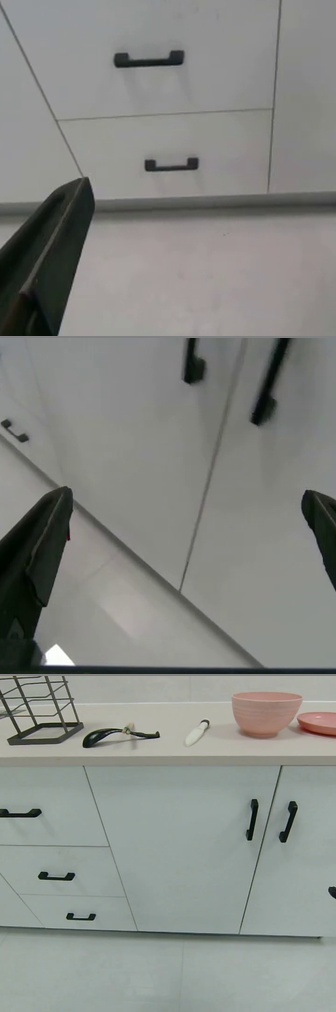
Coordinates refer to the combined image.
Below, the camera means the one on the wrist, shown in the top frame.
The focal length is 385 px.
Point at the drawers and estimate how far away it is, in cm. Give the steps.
Pixel: (173, 137)
Endpoints: (79, 161), (268, 151)
Span in the image = √((268 − 79)² + (161 − 151)²) = 189 px
Real span ≈ 37.0 cm
Depth = focal length × real span / span in the image = 385 × 37.0 / 189 = 75.4 cm
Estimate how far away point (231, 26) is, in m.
0.544
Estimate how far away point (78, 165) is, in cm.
76.5
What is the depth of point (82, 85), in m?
0.622
